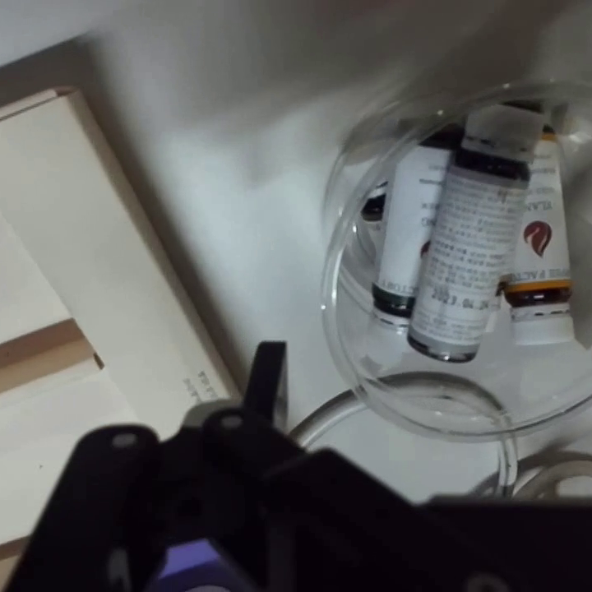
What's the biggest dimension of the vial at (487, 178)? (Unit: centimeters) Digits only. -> 7.9
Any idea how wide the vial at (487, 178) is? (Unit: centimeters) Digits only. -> 2.5
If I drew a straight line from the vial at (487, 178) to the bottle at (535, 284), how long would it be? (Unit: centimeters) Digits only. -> 5.6
